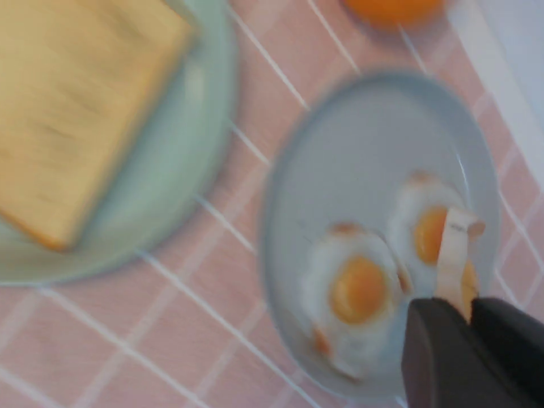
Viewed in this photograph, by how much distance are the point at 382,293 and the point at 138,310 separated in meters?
0.15

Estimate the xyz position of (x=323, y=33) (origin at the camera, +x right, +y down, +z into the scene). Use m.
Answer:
(0.029, -0.096, 0.293)

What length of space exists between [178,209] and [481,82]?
0.817ft

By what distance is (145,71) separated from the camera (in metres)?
0.19

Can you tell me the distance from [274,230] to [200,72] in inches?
3.69

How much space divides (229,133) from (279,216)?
54 mm

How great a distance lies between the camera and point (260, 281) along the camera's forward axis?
0.28 m

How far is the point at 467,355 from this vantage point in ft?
0.30

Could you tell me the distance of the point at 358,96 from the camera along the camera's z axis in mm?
303

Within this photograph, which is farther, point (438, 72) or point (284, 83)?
point (438, 72)

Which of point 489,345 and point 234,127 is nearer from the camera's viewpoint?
point 489,345

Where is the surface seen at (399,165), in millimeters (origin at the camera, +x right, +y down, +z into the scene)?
(80, -24, 328)

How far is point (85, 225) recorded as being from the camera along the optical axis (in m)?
0.23

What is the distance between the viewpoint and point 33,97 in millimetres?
174

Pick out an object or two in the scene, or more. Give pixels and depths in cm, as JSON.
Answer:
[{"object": "fried egg", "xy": [429, 235], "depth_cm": 34.1}]

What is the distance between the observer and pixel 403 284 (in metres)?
0.34

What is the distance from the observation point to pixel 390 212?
0.33 metres

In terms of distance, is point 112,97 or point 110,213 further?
point 110,213
